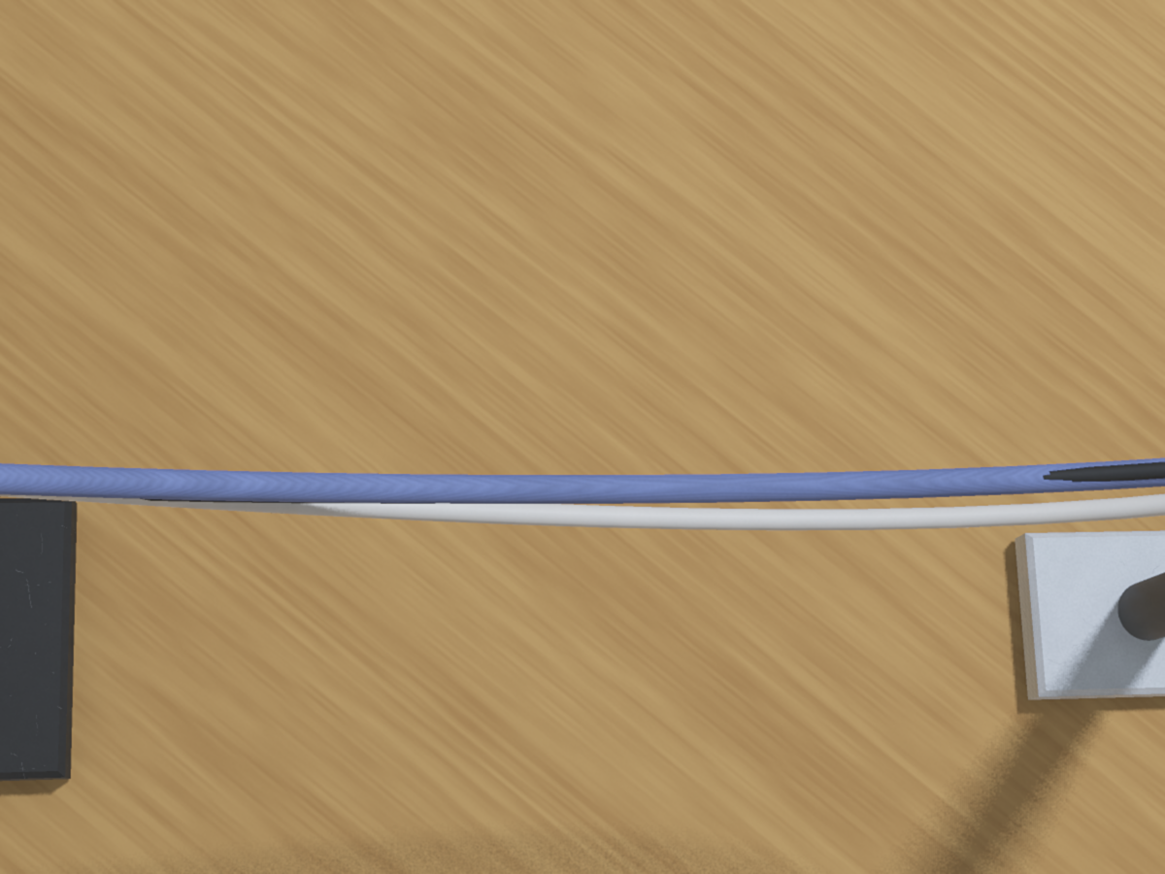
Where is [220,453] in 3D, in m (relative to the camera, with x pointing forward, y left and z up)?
(0.648, 0.122, -0.006)

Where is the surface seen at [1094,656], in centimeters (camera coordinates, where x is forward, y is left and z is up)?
(64.6, -17.2, -7.4)

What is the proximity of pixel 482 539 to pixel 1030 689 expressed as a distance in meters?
0.193

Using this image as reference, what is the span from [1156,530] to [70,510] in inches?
14.60

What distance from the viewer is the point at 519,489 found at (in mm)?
398

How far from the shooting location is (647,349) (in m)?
0.670

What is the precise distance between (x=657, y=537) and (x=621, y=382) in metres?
0.056

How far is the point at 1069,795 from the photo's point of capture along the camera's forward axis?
0.650 metres

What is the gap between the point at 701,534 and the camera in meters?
0.658

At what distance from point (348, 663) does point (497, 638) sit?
5.0 cm

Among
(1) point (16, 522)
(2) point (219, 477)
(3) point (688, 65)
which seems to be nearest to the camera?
(2) point (219, 477)

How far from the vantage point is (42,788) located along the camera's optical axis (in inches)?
24.36

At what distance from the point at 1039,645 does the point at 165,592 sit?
292 millimetres

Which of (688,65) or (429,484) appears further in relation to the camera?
(688,65)

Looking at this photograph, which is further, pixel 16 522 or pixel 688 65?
pixel 688 65

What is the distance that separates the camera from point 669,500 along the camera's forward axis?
0.404 metres

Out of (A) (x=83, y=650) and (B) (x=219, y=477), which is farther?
(A) (x=83, y=650)

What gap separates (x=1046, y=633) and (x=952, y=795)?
0.206 feet

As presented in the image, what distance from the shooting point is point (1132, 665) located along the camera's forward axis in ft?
2.121

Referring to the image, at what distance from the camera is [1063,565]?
652 millimetres

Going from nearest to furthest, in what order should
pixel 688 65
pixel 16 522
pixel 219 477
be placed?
pixel 219 477
pixel 16 522
pixel 688 65

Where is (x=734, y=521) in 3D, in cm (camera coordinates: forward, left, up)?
(44.3, -3.5, -2.0)

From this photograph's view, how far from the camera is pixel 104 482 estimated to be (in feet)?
1.237
